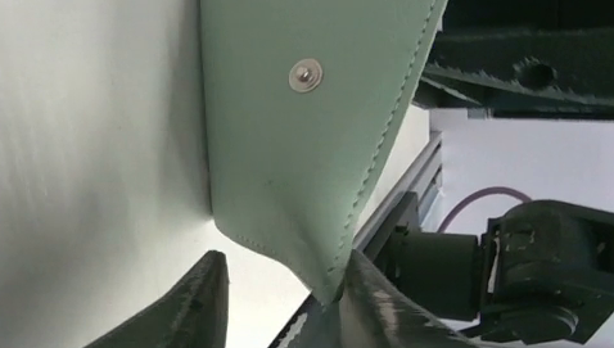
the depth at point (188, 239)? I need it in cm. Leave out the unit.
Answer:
17.7
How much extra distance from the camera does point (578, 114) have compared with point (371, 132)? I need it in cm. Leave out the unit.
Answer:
4.8
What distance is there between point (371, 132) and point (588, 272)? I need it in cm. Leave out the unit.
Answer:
24.8
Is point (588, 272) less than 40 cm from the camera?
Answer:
yes
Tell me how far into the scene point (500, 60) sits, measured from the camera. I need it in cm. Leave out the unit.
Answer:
16.0
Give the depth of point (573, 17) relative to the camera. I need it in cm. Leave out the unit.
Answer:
15.8
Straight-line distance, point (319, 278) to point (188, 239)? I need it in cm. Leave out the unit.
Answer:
5.0
